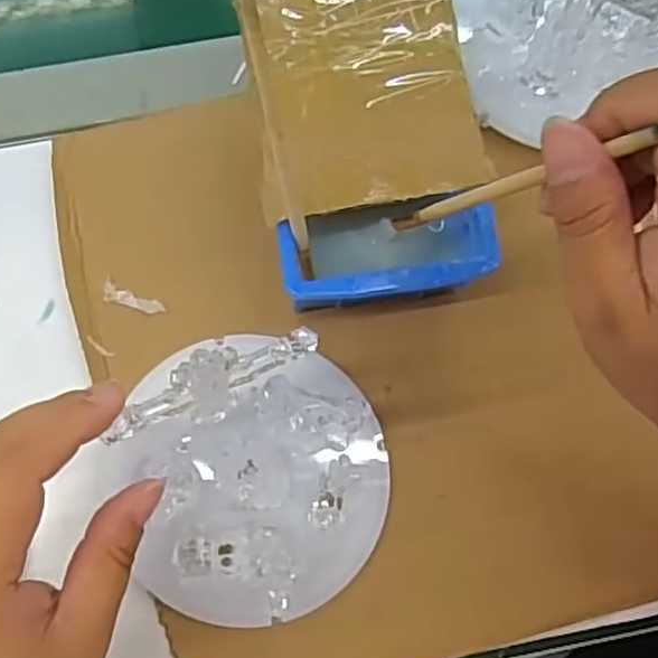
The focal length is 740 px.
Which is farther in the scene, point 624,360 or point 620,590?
point 620,590

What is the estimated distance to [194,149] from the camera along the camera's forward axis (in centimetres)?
38.5

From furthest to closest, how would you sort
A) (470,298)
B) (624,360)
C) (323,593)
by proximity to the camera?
(470,298)
(323,593)
(624,360)

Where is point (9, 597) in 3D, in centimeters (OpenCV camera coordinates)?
(-9.1, 7.6, 20.5)

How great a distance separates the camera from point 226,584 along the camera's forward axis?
12.83 inches

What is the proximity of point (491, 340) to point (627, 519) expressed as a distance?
0.102m

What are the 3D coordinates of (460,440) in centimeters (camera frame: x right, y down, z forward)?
(6.3, 5.4, 36.5)

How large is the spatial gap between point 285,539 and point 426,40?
236 millimetres

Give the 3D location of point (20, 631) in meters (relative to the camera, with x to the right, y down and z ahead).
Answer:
(-0.088, 0.087, 0.206)

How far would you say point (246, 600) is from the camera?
0.329 metres

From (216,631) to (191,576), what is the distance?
0.031 metres

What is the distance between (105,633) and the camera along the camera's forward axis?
233 millimetres

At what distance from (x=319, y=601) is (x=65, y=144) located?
0.855 ft

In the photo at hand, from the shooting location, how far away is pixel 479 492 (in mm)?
361

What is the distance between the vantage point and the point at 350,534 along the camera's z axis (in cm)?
34.1

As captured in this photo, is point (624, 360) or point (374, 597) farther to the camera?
point (374, 597)

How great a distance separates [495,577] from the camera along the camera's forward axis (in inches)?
13.90

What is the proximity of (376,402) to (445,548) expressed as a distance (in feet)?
0.248

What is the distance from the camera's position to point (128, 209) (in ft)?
1.235

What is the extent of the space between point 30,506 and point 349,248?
0.203 m

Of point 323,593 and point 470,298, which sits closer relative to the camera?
point 323,593

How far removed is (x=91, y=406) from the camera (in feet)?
0.752

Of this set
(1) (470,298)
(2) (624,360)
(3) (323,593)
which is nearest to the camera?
(2) (624,360)
